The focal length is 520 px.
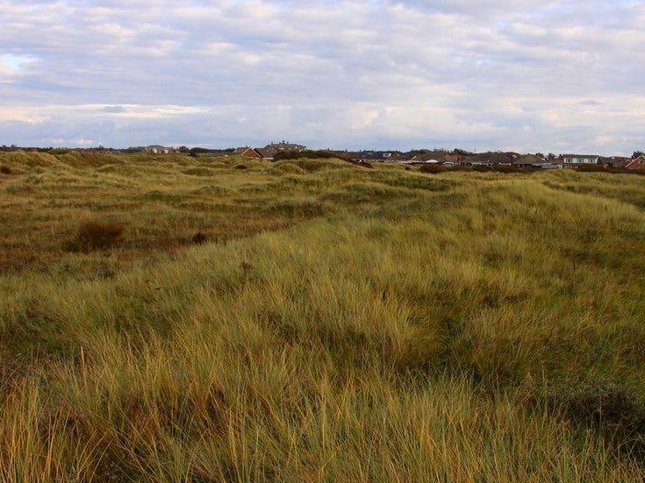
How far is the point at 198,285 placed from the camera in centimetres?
655

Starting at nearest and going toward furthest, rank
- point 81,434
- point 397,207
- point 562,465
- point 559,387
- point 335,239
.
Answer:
point 562,465
point 81,434
point 559,387
point 335,239
point 397,207

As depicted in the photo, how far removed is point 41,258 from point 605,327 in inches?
403

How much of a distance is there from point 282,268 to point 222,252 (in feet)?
6.79

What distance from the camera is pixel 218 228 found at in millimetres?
15278

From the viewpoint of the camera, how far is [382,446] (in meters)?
2.54

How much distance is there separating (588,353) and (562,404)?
1616mm

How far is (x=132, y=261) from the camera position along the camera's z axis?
10.1m

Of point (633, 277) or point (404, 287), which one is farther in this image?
point (633, 277)

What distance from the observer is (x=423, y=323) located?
203 inches

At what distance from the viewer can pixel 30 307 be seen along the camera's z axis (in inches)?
256

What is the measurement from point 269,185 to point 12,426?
25050mm

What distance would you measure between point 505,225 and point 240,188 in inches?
711

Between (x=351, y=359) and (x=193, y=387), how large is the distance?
1.33m

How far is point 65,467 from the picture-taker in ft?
8.45

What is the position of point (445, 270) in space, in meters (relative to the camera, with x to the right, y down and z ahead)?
(1.64, 0.38, 6.80)

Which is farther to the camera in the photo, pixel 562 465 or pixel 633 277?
pixel 633 277

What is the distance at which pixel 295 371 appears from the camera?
3.73 meters

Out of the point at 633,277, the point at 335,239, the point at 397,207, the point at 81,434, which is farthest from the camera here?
the point at 397,207

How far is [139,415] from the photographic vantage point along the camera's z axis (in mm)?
3078

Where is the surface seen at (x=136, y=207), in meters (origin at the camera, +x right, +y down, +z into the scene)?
(-7.06, -1.33, 20.26)

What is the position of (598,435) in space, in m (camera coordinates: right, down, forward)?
(1.59, 1.11, 2.93)

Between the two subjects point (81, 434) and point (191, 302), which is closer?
point (81, 434)
